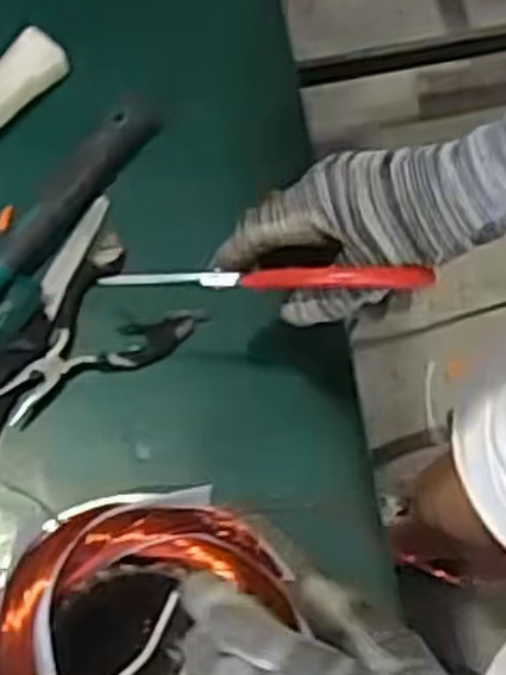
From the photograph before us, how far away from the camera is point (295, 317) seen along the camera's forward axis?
48.1cm

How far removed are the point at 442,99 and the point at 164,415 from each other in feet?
3.307

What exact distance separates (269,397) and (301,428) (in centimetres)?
2.8

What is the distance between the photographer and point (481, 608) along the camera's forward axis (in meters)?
1.180

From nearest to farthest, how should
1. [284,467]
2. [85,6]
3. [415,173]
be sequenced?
[415,173], [284,467], [85,6]

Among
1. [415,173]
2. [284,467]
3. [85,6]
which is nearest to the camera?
[415,173]

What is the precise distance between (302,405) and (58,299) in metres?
0.165

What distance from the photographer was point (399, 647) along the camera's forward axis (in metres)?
0.362

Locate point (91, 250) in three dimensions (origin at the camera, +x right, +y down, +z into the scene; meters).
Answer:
(-0.100, -0.053, 0.601)

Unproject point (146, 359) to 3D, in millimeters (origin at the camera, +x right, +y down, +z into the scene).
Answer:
(-65, 14, 585)

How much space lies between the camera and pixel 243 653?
34.0 cm

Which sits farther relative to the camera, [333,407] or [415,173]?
[333,407]

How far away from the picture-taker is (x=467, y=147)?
1.470 ft

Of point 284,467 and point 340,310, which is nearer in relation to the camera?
point 340,310

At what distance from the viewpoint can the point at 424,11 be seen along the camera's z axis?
1575mm

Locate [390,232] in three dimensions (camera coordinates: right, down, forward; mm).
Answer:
(62, -47, 462)

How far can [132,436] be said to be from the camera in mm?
581

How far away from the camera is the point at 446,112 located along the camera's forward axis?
1.422 metres

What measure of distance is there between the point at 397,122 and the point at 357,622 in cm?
114.4

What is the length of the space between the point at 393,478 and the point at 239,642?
0.978 m

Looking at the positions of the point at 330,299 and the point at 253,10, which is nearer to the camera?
the point at 330,299

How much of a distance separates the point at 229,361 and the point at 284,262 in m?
0.118

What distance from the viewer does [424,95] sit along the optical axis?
4.810ft
